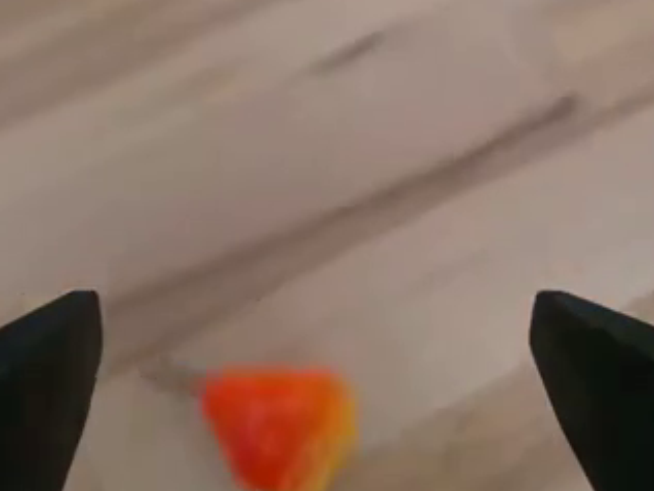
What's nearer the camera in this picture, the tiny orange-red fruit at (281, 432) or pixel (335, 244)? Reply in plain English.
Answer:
In the comparison between the tiny orange-red fruit at (281, 432) and pixel (335, 244), the closer to the camera is the tiny orange-red fruit at (281, 432).
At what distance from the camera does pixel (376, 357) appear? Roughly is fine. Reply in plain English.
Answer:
Pixel (376, 357) lies at roughly 16cm from the camera.
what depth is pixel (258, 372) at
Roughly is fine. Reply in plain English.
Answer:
The picture puts pixel (258, 372) at a depth of 15cm.
